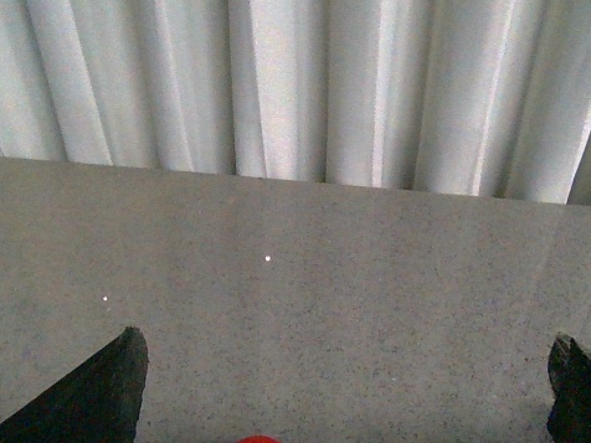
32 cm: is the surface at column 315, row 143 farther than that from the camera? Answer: Yep
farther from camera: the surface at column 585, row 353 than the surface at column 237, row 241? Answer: Nope
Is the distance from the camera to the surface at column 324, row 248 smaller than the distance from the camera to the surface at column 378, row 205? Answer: Yep
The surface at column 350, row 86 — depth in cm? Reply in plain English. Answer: Roughly 64.5 cm.
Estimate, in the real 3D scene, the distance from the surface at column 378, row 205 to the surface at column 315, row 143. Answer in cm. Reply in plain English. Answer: Around 12.8 cm, point to point.
